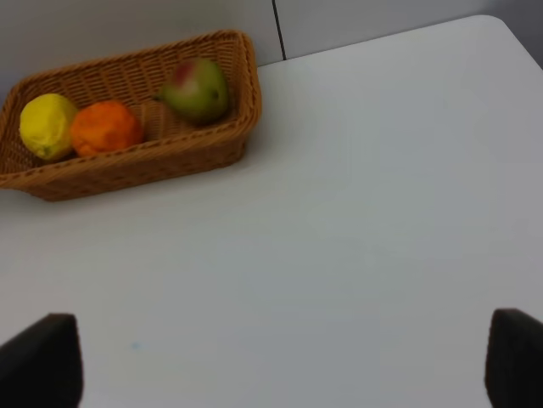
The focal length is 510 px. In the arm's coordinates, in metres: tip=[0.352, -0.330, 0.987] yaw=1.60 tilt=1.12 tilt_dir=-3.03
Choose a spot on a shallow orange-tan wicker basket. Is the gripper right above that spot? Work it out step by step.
Shallow orange-tan wicker basket: pixel (178, 149)
Going straight down, the gripper lands: below the picture
Offset right in the picture ≈ -0.129 m
Offset up in the picture ≈ 0.312 m
Picture right, in the arm's axes = (cos(yaw), sin(yaw)) = (cos(1.60), sin(1.60)) = (-0.029, 1.000)
Picture up, in the arm's axes = (-sin(yaw), cos(yaw)) = (-1.000, -0.029)
Move = offset right × picture right + offset up × picture up = -0.129 × (-0.029, 1.000) + 0.312 × (-1.000, -0.029) = (-0.308, -0.138) m
Target = tip + move = (0.352, -0.330) + (-0.308, -0.138) = (0.044, -0.468) m
Length of the move = √((-0.308)² + (-0.138)²) = 0.338 m
Lined up (within 0.02 m)? 0.338 ≥ 0.02, so no
